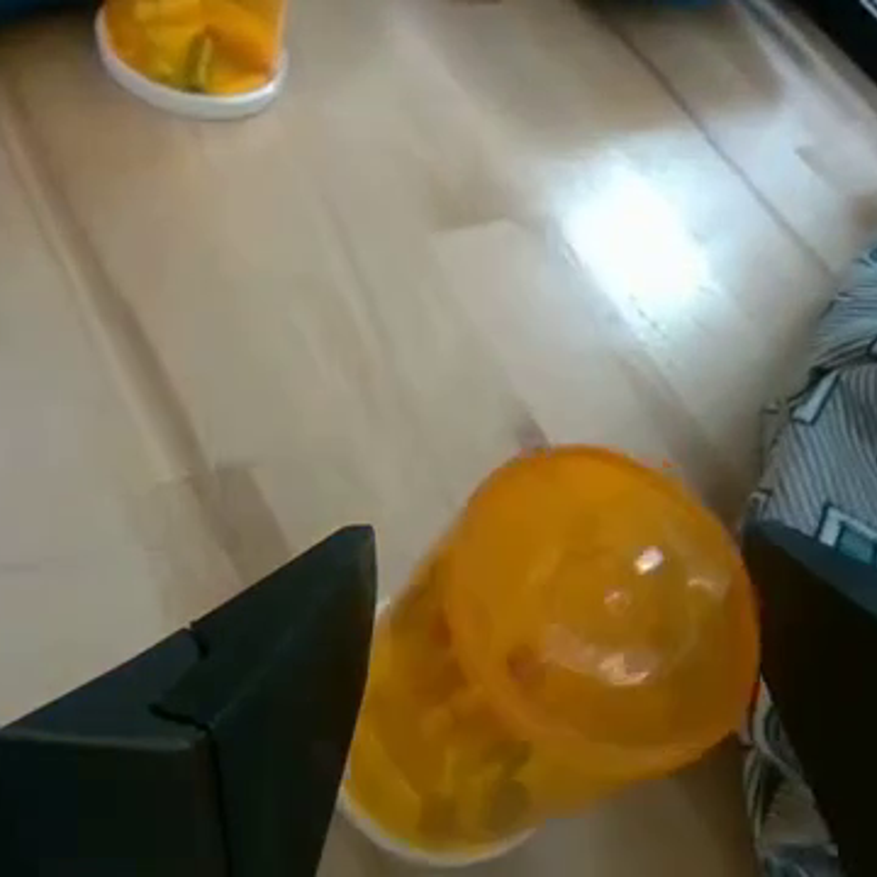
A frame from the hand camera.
Sweeping upward from the bottom border of the picture, would the orange bottle at pixel (563, 646) be reached before the white cap at pixel (218, 108)?
Yes.
Suppose a leash fixed at the camera lets a toy go as far as the white cap at pixel (218, 108) at most. Could the toy get to the orange bottle at pixel (563, 646)?
Yes.
From the camera's viewpoint, on which side of the orange bottle at pixel (563, 646) is the white cap at pixel (218, 108) located: left or right?
Left.
After rotating the frame by 180°, which direction from the white cap at pixel (218, 108), right or left, would you look to find the orange bottle at pixel (563, 646)?
Left.
Using the usual image convention with the origin at the top-left corner, which has a smaller row index: the orange bottle at pixel (563, 646) or the white cap at pixel (218, 108)?
The white cap.
